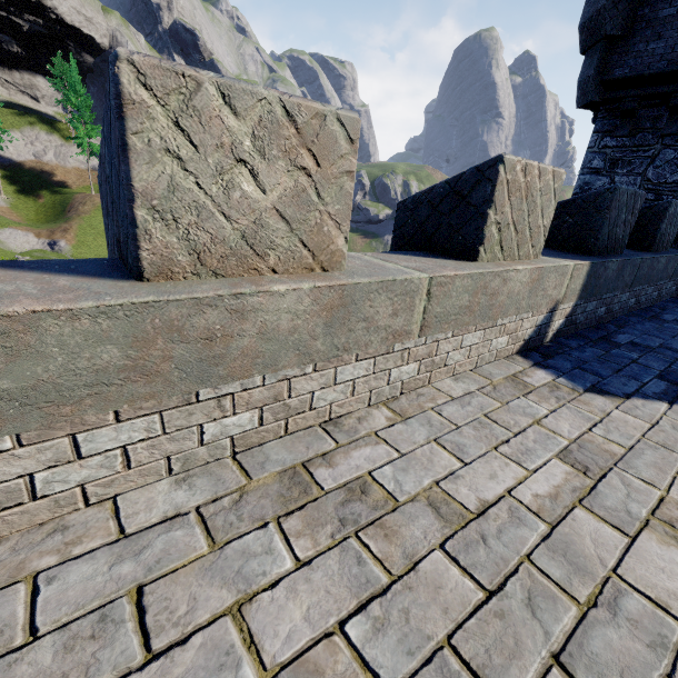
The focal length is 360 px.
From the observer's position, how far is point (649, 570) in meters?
1.79

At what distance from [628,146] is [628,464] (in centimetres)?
1080

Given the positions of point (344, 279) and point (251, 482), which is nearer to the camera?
point (251, 482)

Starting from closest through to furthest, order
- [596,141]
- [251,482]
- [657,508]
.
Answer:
[251,482]
[657,508]
[596,141]

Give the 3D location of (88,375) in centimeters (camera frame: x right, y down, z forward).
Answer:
(-110, 16, 156)

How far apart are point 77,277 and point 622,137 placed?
505 inches

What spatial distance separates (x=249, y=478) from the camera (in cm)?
208

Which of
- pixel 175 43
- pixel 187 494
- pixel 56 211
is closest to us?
pixel 187 494

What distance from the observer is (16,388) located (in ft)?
4.67

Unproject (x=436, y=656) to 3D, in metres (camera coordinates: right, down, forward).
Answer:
(0.37, 1.20, 1.36)

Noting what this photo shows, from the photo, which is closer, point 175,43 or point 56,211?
point 56,211

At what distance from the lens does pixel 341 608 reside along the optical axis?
147cm

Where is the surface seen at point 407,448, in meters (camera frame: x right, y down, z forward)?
(0.47, 0.75, 2.45)

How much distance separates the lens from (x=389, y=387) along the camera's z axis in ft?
9.76

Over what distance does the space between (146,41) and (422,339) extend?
101 metres

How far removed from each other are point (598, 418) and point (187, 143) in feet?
12.0

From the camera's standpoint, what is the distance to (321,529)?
1819 mm

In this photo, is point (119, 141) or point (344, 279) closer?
point (119, 141)

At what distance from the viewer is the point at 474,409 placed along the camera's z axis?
298 centimetres

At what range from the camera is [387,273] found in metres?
2.62

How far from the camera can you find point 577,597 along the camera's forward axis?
5.36ft

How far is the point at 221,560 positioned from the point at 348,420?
1.29 metres

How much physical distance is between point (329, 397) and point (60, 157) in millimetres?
74833
